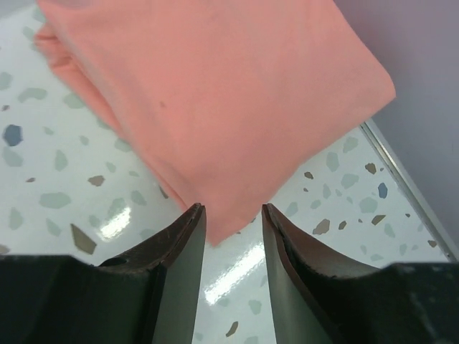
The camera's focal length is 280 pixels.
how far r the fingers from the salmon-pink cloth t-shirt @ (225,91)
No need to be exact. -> about 11 centimeters
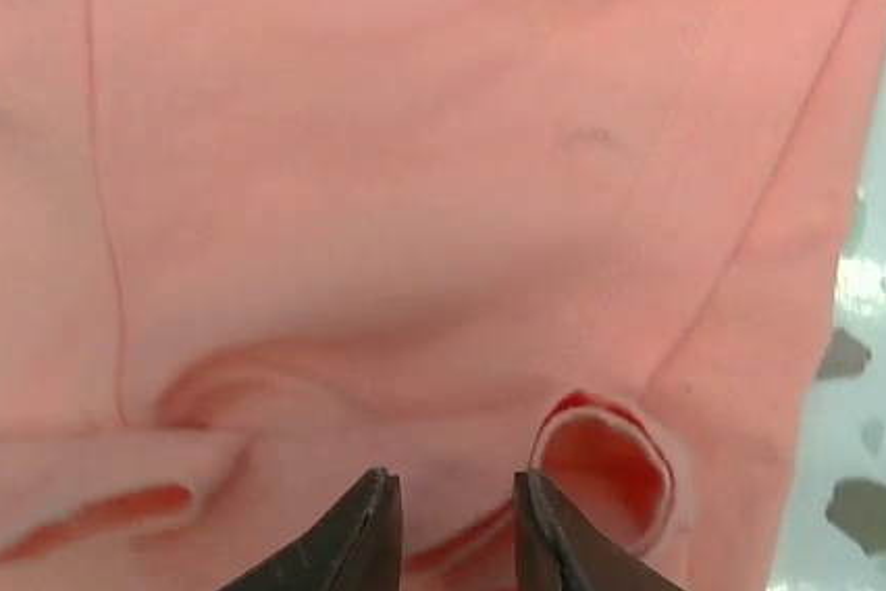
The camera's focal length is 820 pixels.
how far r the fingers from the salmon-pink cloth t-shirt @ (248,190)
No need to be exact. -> about 9 centimeters
